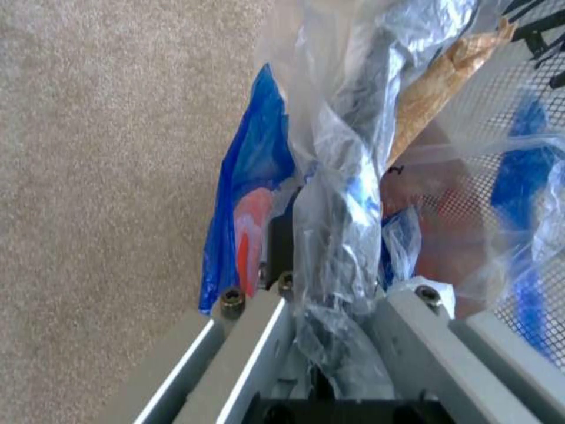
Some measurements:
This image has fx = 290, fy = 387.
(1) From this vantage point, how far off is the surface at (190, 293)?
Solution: Approx. 0.328 m.
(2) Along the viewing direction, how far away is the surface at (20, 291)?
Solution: Approx. 0.273 m.
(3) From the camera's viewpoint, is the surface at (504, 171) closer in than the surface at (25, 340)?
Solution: Yes.
